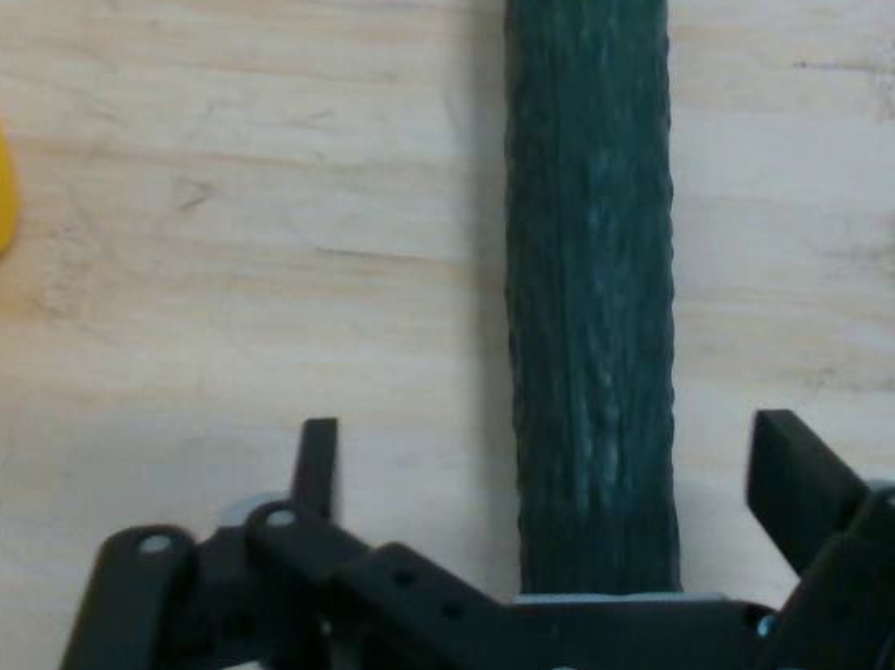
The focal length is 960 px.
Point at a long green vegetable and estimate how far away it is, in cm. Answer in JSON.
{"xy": [587, 18], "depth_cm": 22.3}
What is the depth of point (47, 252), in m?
0.252
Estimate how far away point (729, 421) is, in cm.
23.7
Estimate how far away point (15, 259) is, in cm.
25.2
